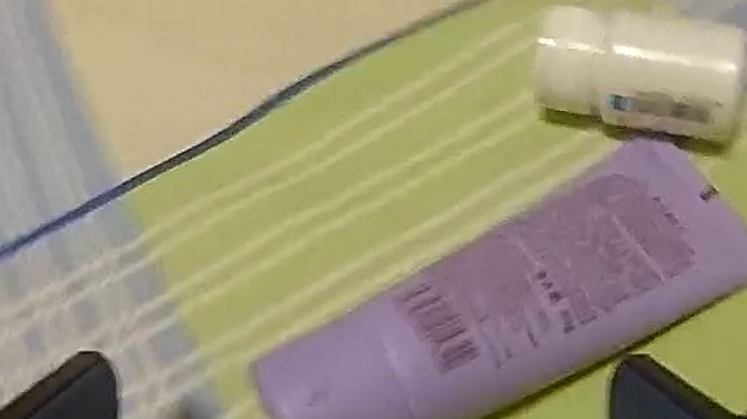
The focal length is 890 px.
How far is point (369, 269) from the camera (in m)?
0.199
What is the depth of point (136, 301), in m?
0.202
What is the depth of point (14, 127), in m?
0.235
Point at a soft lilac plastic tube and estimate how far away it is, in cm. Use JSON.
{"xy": [632, 246], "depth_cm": 17.7}
